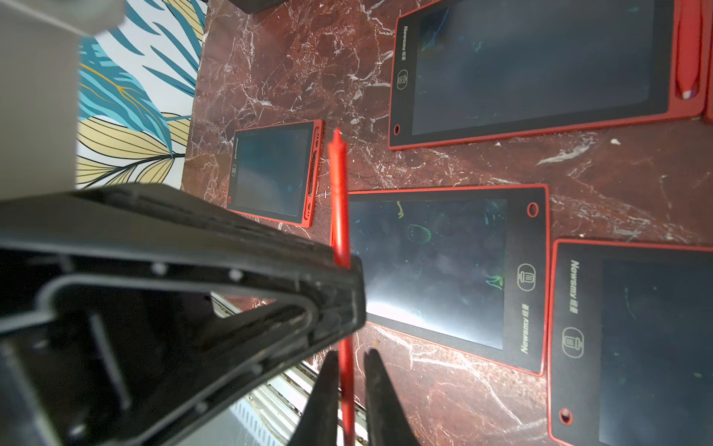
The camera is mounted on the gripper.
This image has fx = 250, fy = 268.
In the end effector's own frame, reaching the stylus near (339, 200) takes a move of 0cm to the left, 6cm up and 0cm back.
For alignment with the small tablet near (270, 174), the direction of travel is left.
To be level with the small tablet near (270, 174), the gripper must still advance 33cm.
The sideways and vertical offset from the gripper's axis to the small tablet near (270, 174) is 13cm to the left and 3cm down.
